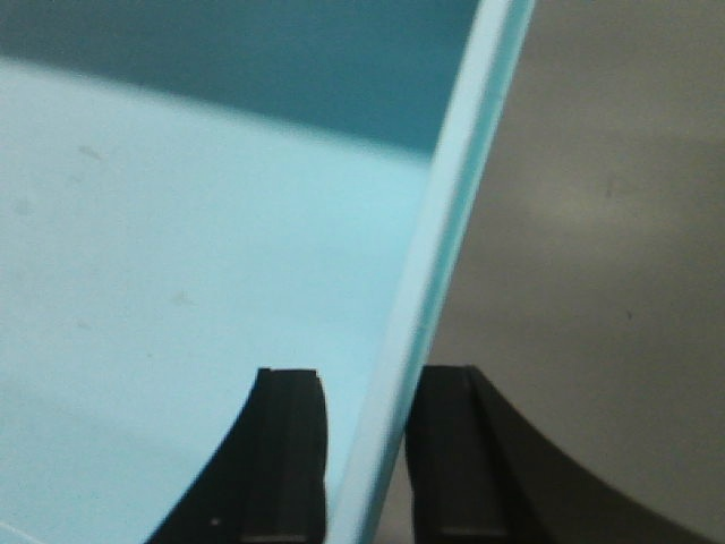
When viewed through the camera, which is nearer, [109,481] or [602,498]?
[602,498]

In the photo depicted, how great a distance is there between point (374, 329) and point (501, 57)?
0.117 meters

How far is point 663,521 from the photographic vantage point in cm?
6.9

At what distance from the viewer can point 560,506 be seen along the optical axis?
7.0cm

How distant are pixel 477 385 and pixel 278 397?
0.038 metres

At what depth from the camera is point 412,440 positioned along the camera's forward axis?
0.350ft

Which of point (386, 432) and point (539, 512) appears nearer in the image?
point (539, 512)

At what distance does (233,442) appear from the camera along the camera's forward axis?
0.294 feet

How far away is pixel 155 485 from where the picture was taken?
21.3 centimetres

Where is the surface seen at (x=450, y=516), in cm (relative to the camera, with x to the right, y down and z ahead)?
(1.2, 3.6, 7.6)

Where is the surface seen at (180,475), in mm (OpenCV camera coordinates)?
(-69, 85, 215)

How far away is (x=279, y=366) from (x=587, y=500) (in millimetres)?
155

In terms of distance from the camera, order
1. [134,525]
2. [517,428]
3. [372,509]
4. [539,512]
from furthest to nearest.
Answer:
[134,525] → [372,509] → [517,428] → [539,512]

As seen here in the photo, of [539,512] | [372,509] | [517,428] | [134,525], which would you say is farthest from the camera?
[134,525]

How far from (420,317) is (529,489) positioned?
0.201 ft

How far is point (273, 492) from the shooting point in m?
0.078

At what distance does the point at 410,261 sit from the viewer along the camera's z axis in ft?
0.448

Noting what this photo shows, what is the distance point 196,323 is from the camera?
21.2cm

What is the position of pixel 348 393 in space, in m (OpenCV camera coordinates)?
(-0.005, 0.057, 0.225)

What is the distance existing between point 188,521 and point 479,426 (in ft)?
0.160

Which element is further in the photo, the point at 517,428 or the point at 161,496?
the point at 161,496

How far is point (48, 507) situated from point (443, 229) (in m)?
0.182

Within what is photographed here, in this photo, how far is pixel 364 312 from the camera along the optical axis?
220mm
